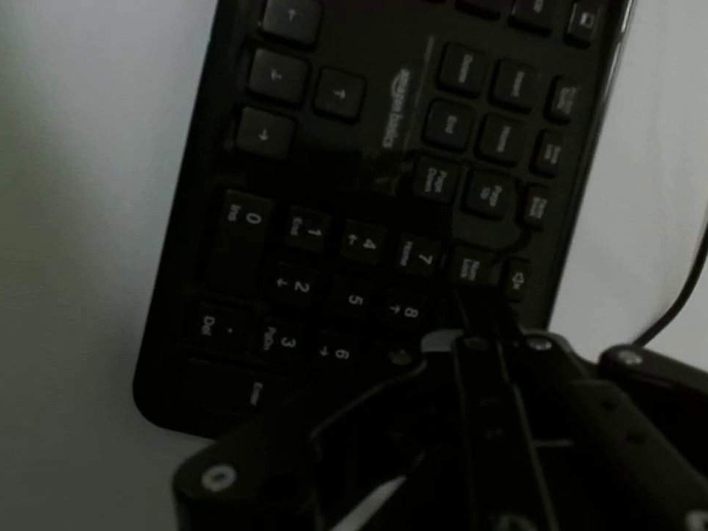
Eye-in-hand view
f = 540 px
[request] Of the spot at (677, 175) and the Num Lock key at (469, 266), which has the smaller depth?
a) the Num Lock key at (469, 266) b) the spot at (677, 175)
[reply] a) the Num Lock key at (469, 266)
[request] Give the 3D distance separating the spot at (356, 40) and the Num Lock key at (469, 266).
a) 0.6 inches b) 1.0 inches c) 1.8 inches d) 3.3 inches
[reply] d) 3.3 inches
[request] How far back from the lens is the spot at (356, 40)?
a) 7.0 inches b) 13.5 inches c) 26.3 inches d) 3.6 inches
[reply] a) 7.0 inches
[request] Range to the spot at (527, 95)?
a) 21.1 inches b) 7.2 inches c) 12.3 inches
[reply] b) 7.2 inches
[request] Need to know the nearer one: the spot at (647, 211) or the spot at (457, 159).
a) the spot at (457, 159) b) the spot at (647, 211)
[reply] a) the spot at (457, 159)
[request] Give me the depth of the spot at (189, 291).
a) 11.0 inches b) 4.6 inches c) 2.9 inches d) 7.1 inches
[reply] d) 7.1 inches
[request] Give the 3D distance separating the spot at (527, 95) and the spot at (647, 211).
a) 0.9 inches b) 3.2 inches c) 1.7 inches
[reply] b) 3.2 inches
[request] How far is the spot at (11, 384) from where the picture was taken?
a) 1.5 inches b) 7.3 inches c) 3.3 inches
[reply] b) 7.3 inches
